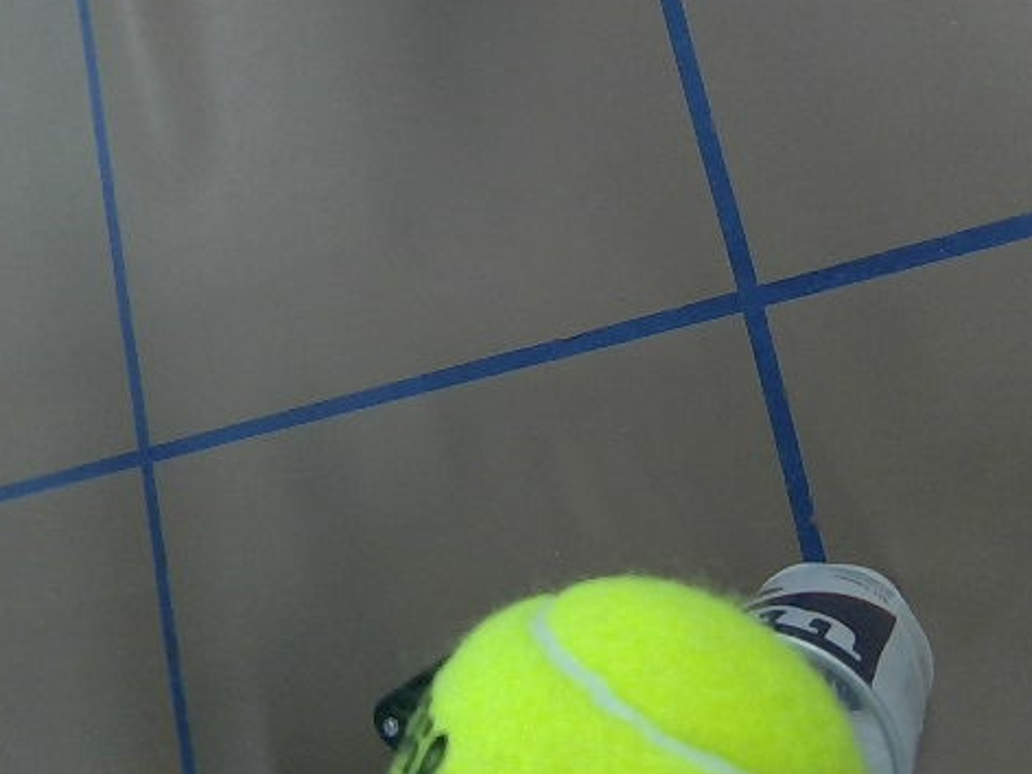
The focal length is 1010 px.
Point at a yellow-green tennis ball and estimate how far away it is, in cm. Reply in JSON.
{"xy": [613, 692], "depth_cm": 13.9}
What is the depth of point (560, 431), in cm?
51.2
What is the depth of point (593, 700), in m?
0.139
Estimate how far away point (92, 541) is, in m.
0.661
